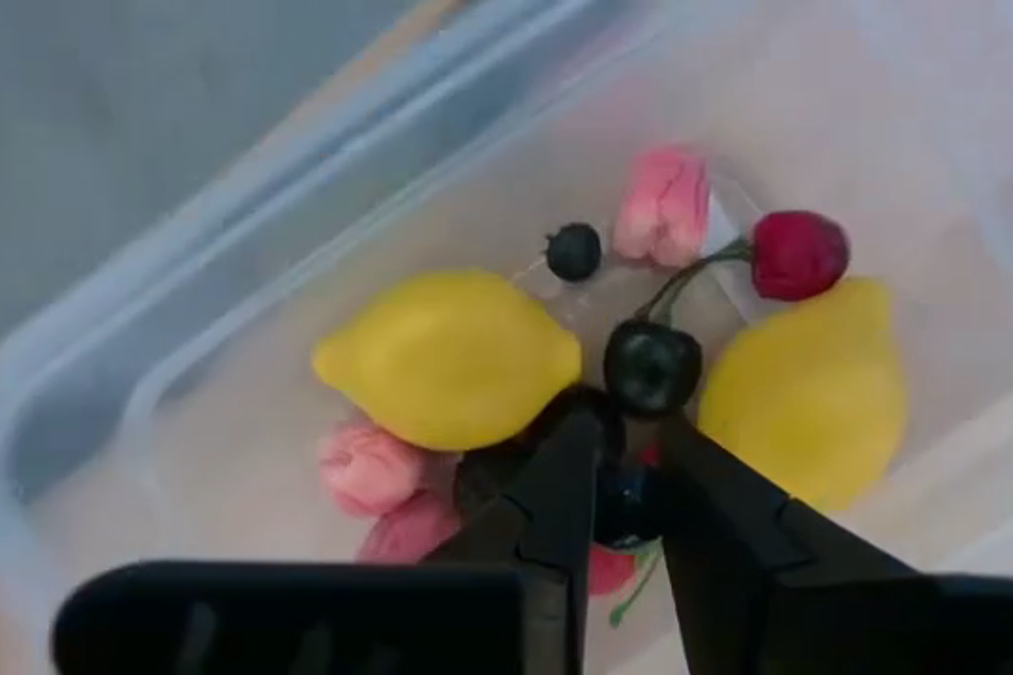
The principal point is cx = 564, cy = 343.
Operator: Compute the position of the dark berry relative to the camera in millimeters. Axis convention: x right, y down, z forward.
Robot: (22, 6, 153)
Operator: Report x, y, z in millimeters for the red cherry, relative to the camera, with axes x right, y down, z forward.
Robot: (57, -22, 148)
